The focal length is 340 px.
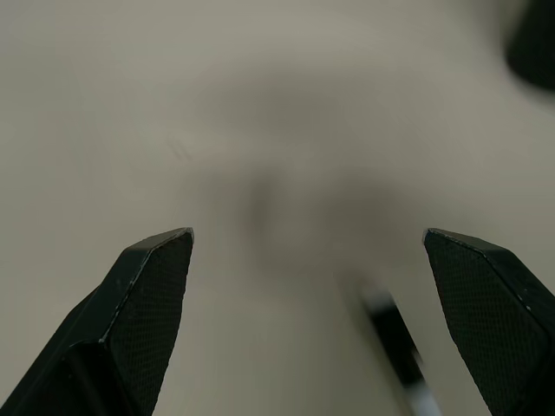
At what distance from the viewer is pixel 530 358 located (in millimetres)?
59

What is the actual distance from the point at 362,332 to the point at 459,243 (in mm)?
68

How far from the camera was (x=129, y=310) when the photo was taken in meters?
0.062

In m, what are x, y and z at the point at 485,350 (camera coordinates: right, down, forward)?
(0.045, 0.030, 0.073)

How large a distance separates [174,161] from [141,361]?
0.440 feet

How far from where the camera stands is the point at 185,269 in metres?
0.095

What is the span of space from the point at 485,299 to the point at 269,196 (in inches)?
4.31

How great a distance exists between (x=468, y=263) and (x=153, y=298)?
7.1 cm

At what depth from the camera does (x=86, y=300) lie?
6.4 centimetres

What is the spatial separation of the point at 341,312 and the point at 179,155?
11.6cm

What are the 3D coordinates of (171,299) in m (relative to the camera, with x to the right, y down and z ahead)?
(-0.026, 0.021, 0.082)

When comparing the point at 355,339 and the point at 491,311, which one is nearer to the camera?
the point at 491,311

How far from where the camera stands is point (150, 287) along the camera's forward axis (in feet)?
0.230

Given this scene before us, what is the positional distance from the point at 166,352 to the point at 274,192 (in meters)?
0.101

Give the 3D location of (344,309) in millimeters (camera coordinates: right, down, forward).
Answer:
(27, 41, 141)

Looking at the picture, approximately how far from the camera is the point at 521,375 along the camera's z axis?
0.062m

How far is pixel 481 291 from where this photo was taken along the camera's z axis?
0.074m

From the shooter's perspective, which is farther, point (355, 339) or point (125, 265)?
point (355, 339)

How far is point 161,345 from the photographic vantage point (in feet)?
0.246

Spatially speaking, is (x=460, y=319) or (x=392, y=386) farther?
(x=392, y=386)

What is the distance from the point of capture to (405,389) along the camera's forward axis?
12.7 centimetres
